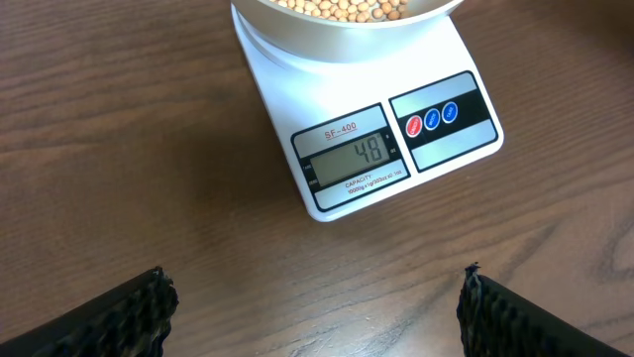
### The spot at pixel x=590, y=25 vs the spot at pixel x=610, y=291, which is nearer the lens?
spot at pixel x=610, y=291

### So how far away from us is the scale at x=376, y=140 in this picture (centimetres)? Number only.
21.9

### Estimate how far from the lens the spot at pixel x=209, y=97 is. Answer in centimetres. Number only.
23.6

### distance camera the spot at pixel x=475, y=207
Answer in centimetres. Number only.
23.3

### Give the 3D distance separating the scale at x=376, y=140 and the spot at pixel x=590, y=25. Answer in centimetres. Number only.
22.6

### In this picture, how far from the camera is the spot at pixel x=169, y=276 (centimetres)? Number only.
21.0

